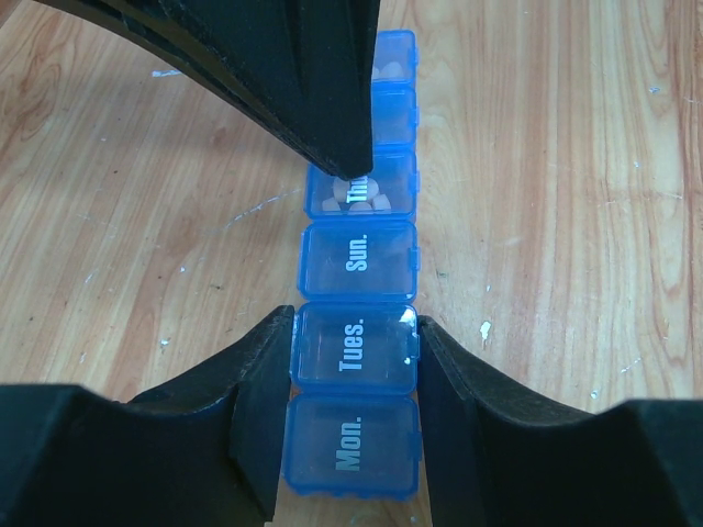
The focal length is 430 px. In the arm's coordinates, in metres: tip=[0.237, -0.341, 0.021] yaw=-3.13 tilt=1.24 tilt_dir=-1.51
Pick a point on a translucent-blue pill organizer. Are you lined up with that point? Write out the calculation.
Translucent-blue pill organizer: pixel (357, 264)
Going straight down, the gripper lands at: (356, 320)
Error right in the image ≈ 0.002 m
Error up in the image ≈ 0.015 m
Image right, in the arm's axes = (cos(yaw), sin(yaw)) = (cos(-3.13), sin(-3.13)) = (-1.000, -0.012)
Image up, in the arm's axes = (-sin(yaw), cos(yaw)) = (0.012, -1.000)
Move = error right * image right + error up * image up = 0.002 * (-1.000, -0.012) + 0.015 * (0.012, -1.000) = (-0.002, -0.015) m
Goal = tip + move = (0.237, -0.341) + (-0.002, -0.015) = (0.235, -0.356) m
Distance to move = sqrt((-0.002)^2 + (-0.015)^2) = 0.015 m
Lined up (within 0.02 m)? 0.015 < 0.02, so yes
